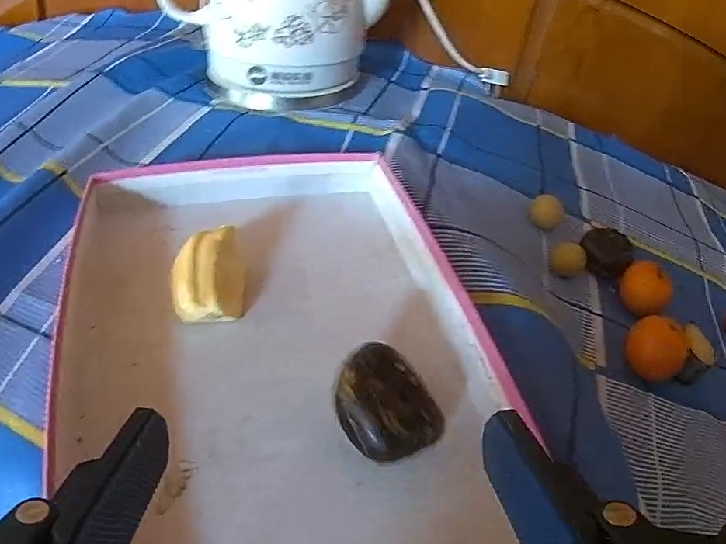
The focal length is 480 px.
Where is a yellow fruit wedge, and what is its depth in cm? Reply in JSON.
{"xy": [209, 269], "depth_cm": 22.1}
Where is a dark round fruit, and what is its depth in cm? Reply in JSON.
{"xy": [390, 416], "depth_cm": 17.3}
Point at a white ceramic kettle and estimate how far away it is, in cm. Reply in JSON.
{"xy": [290, 6], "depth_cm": 34.0}
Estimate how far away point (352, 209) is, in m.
0.302
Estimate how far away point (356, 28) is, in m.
0.379
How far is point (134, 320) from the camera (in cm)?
22.6
